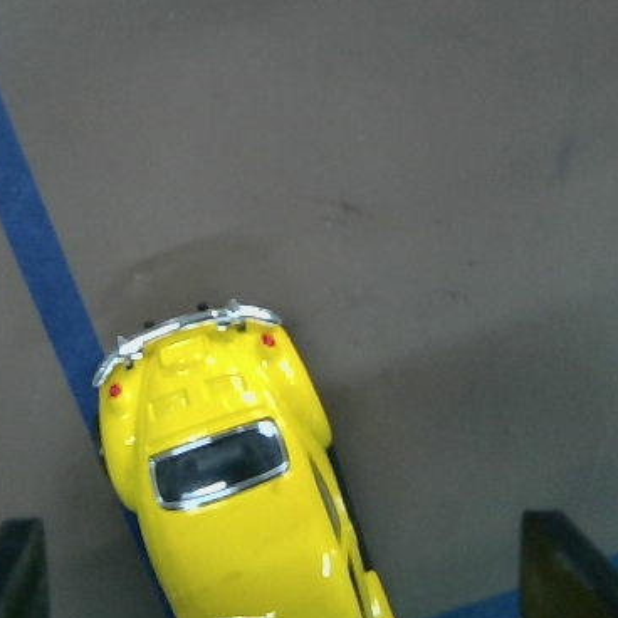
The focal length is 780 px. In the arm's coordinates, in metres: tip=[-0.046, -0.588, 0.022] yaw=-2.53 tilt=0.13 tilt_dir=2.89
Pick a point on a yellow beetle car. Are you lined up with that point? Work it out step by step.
Yellow beetle car: at (234, 521)
Spot straight below the gripper: (277, 531)
Gap right in the image ≈ -0.009 m
Gap up in the image ≈ 0.013 m
Image right, in the arm's axes = (cos(yaw), sin(yaw)) = (cos(-2.53), sin(-2.53)) = (-0.819, -0.574)
Image up, in the arm's axes = (-sin(yaw), cos(yaw)) = (0.574, -0.819)
Move = gap right · image right + gap up · image up = -0.009 · (-0.819, -0.574) + 0.013 · (0.574, -0.819) = (0.015, -0.005) m
Target = tip + move = (-0.046, -0.588) + (0.015, -0.005) = (-0.031, -0.593) m
Distance to move = √(0.015² + (-0.005)²) = 0.016 m
Lined up (within 0.02 m)? 0.016 < 0.02, so yes
